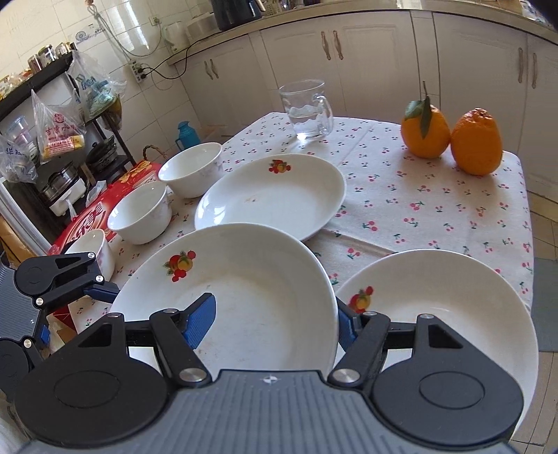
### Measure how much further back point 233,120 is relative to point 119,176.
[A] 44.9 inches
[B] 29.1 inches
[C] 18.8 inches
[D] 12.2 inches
[D]

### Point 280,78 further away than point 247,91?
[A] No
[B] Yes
[A]

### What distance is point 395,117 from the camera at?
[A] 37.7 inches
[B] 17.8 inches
[A]

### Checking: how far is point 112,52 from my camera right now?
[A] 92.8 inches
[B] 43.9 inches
[B]

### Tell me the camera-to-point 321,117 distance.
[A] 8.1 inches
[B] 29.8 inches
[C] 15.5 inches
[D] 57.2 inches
[C]

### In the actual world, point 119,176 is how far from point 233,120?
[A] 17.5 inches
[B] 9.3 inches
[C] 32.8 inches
[C]

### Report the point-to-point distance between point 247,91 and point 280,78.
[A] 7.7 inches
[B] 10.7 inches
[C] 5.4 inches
[B]

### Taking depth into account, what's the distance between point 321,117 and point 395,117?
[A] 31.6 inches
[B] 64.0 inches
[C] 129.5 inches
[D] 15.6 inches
[A]

